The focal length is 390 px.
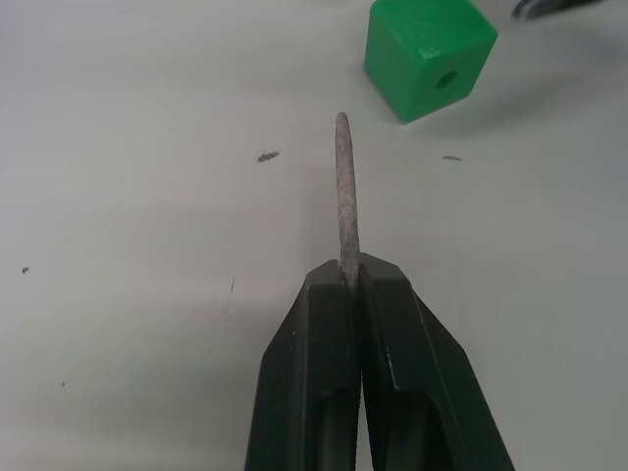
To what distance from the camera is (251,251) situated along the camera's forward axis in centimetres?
13.3

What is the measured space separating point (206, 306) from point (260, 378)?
0.069 meters

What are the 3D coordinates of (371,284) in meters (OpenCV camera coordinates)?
(0.011, 0.009, 0.074)

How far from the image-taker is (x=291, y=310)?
2.97 inches

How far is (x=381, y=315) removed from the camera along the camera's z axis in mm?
68

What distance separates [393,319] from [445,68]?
10.5 centimetres

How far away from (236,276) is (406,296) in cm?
7.4

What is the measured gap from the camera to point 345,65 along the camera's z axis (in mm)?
163

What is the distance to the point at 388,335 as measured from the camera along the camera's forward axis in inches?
2.54

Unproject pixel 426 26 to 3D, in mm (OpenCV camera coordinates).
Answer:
(39, -72, 133)

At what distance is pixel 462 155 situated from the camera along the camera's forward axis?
14.6cm

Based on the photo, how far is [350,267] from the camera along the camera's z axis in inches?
3.33

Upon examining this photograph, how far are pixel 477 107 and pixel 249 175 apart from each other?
0.309ft

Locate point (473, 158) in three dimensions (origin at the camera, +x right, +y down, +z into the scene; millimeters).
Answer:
(60, -29, 145)

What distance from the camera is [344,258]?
88 mm

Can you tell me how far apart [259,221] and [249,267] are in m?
0.017

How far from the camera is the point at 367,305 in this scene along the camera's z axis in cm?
7.2

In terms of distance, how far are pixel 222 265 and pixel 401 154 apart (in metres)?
0.078
